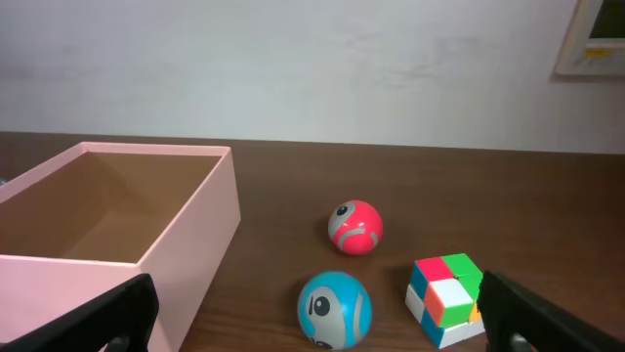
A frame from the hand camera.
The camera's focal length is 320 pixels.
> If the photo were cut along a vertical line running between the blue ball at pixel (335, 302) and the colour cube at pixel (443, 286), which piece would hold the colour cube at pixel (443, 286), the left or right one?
right
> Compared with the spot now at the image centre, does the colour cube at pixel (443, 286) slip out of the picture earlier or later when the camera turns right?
later
